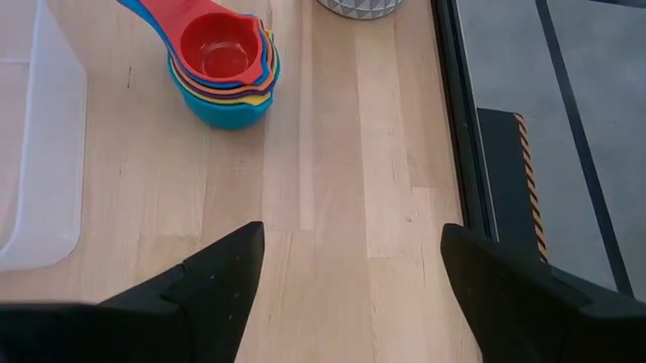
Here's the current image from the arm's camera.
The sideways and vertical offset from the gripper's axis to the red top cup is 0.10 meters to the left and 0.07 meters up.
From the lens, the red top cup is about 0.25 meters away.
